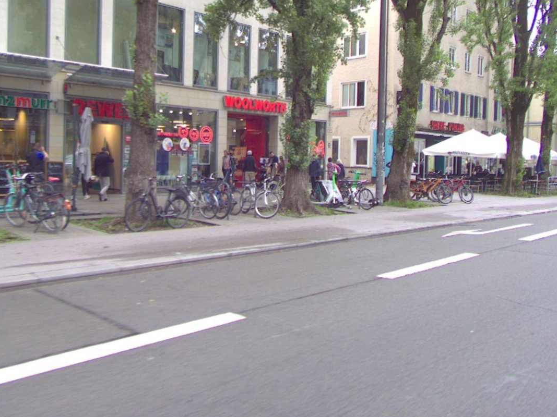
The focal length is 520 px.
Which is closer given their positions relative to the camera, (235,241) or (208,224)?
(235,241)

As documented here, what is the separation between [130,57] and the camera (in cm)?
1138

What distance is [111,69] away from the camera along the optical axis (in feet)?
59.4

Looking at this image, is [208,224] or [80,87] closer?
[208,224]

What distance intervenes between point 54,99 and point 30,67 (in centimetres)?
124

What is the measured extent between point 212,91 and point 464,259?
48.7ft

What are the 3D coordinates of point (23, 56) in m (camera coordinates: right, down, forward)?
(-7.57, -4.36, 14.29)

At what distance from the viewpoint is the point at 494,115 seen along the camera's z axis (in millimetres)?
42982

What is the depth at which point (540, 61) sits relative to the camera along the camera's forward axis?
26.6 m

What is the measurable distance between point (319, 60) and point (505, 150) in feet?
59.1

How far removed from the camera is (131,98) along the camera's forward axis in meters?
11.2

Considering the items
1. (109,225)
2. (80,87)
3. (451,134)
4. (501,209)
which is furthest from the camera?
(451,134)

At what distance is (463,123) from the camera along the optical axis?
1437 inches

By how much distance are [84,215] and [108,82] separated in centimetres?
715

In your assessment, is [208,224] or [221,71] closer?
[208,224]

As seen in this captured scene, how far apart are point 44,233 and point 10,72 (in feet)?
28.2

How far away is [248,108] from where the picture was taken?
76.1 feet

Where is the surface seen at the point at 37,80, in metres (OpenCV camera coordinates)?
(-7.92, -4.06, 15.94)

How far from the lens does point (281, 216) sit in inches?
555

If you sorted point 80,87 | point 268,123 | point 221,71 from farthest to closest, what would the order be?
point 268,123 > point 221,71 > point 80,87

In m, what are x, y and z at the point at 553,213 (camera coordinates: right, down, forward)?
(9.13, 0.11, 19.16)

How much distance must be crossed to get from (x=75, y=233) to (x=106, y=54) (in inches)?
404

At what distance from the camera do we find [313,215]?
14810 millimetres
